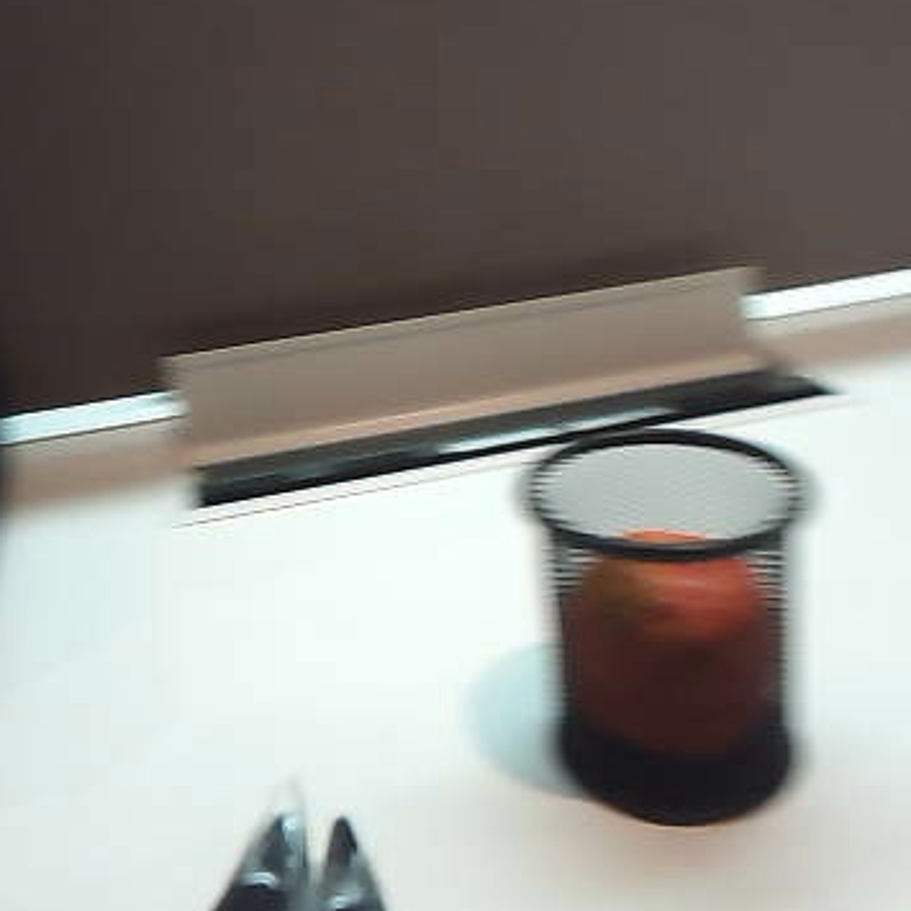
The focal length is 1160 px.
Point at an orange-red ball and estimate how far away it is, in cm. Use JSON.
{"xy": [668, 635], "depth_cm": 35.0}
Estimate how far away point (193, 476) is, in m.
0.646
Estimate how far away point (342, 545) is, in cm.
55.5
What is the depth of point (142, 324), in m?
0.692
